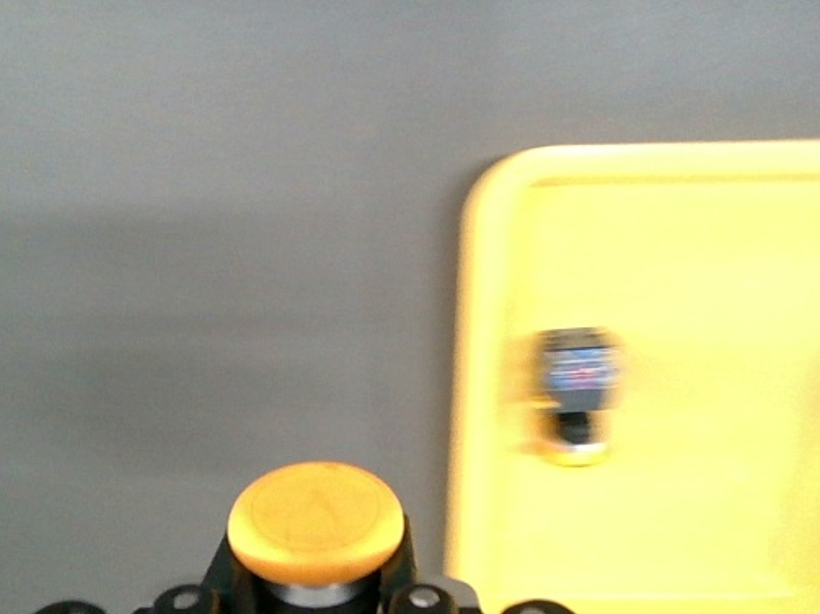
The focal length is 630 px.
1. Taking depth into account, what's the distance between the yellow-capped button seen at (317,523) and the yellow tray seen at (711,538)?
0.386 meters
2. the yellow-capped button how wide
0.038 meters
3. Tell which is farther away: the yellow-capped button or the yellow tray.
the yellow tray
